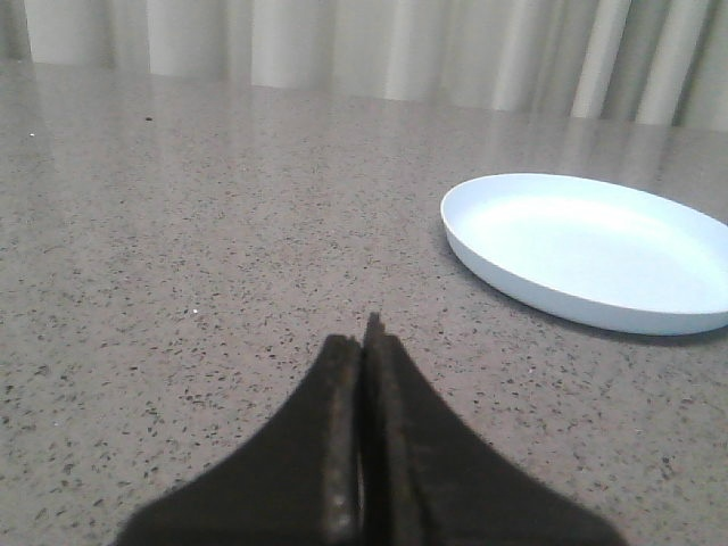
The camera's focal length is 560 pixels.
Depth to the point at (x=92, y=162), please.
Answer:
42.0 cm, roughly.
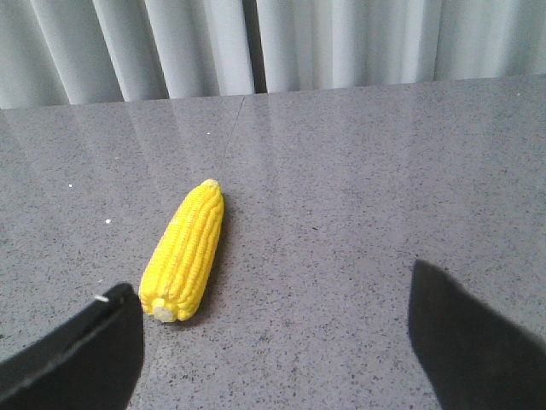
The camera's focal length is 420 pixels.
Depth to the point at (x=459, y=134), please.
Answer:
54.6 cm, roughly.
